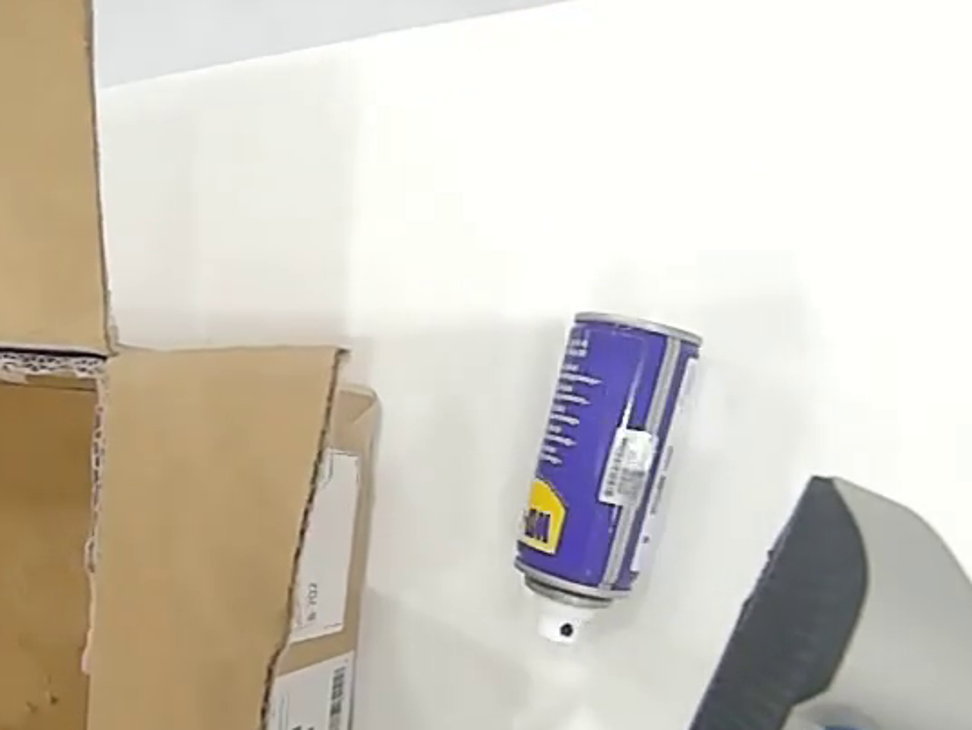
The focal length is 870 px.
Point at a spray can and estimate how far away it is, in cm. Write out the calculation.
Location: (601, 462)
Endpoints: (537, 465), (660, 495)
Apparent size = sqrt((660 - 537)^2 + (495 - 465)^2) = 127 px
True size: about 4.2 cm
Distance = focal length * true size / apparent size = 870 * 4.2 / 127 = 28.8 cm
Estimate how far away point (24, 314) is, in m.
0.27
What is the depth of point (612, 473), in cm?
29.1
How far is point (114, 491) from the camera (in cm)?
26.4
